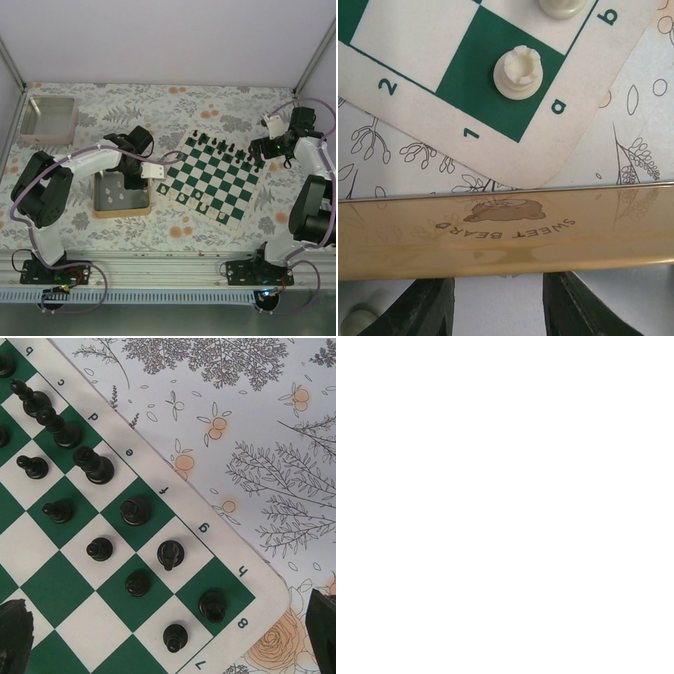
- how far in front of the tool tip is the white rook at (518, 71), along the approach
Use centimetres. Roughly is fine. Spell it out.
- Two centimetres.
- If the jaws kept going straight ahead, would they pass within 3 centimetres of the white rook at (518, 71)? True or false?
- False.
